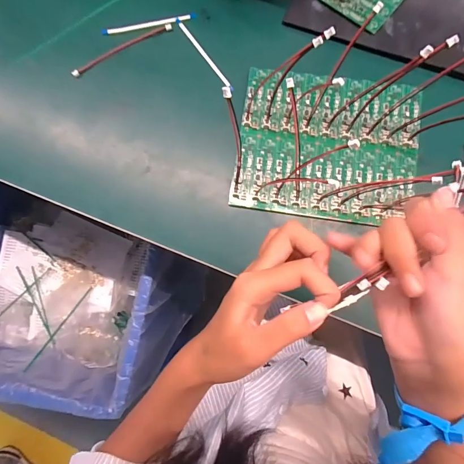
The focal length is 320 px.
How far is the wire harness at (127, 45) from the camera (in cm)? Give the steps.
Endpoints: (71, 75), (171, 25)
True size ≈ 13.7 cm
Size in the image = √((171 - 71)² + (75 - 25)²) = 112 px
Distance from the camera = focal length · true size / size in the image = 320 · 13.7 / 112 = 39.1 cm
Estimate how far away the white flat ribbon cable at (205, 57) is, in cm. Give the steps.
Endpoints: (178, 22), (230, 88)
True size ≈ 10.3 cm
Size in the image = √((230 - 178)² + (88 - 22)²) = 84 px
Distance from the camera = focal length · true size / size in the image = 320 · 10.3 / 84 = 39.2 cm
